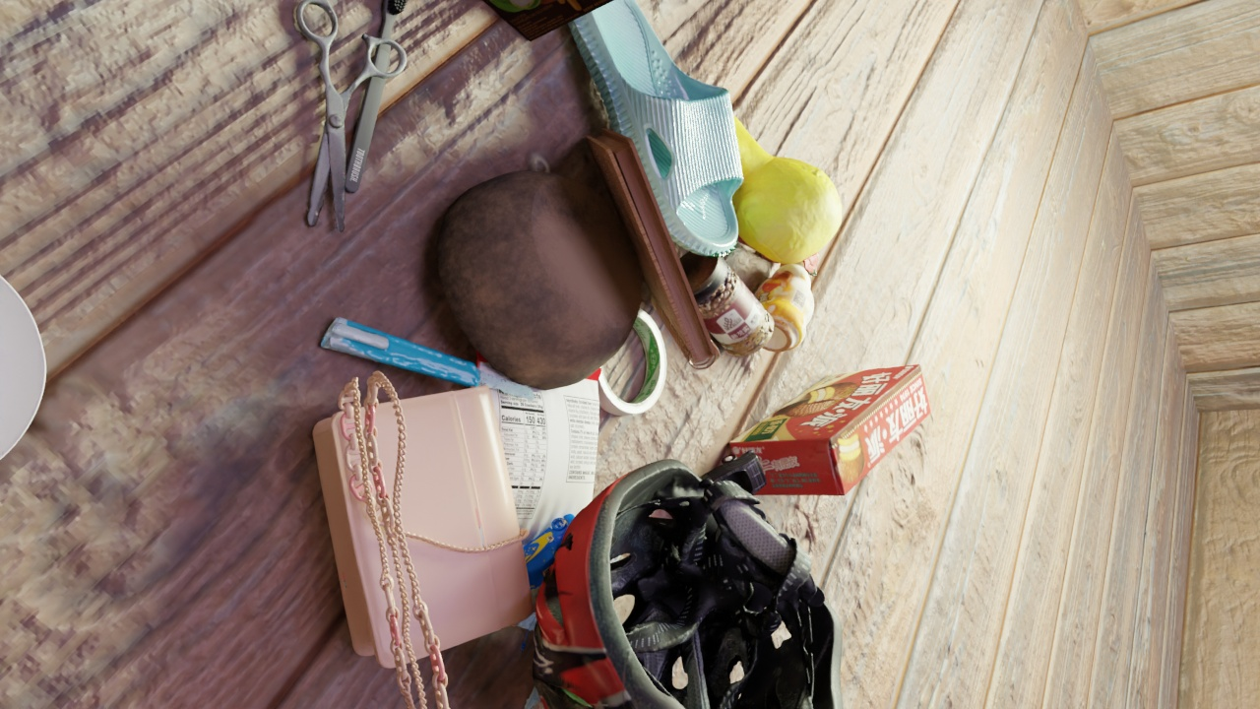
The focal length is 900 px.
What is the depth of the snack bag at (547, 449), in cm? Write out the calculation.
Edge pixels: (539, 391), (539, 533)
Actual size: about 10.5 cm
Size in pixels = 533 - 391 = 142 px
Depth = focal length * actual size / size in pixels = 900 * 10.5 / 142 = 66.5 cm
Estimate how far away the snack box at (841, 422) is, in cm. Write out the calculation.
Edge pixels: (758, 492), (924, 381)
Actual size: about 20.7 cm
Size in pixels = sqrt((924 - 758)^2 + (492 - 381)^2) = 200 px
Depth = focal length * actual size / size in pixels = 900 * 20.7 / 200 = 93.2 cm
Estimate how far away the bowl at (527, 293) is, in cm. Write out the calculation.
Edge pixels: (539, 171), (539, 389)
Actual size: about 15.8 cm
Size in pixels = 389 - 171 = 218 px
Depth = focal length * actual size / size in pixels = 900 * 15.8 / 218 = 65.2 cm
